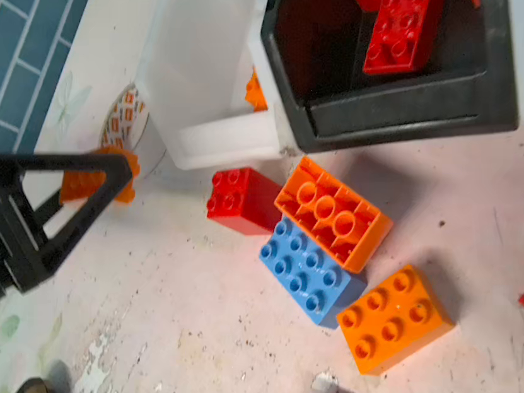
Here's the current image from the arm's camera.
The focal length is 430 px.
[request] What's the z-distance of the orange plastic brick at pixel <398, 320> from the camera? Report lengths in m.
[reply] It's about 0.206 m away.
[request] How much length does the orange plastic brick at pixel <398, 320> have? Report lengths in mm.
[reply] My estimate is 48 mm.
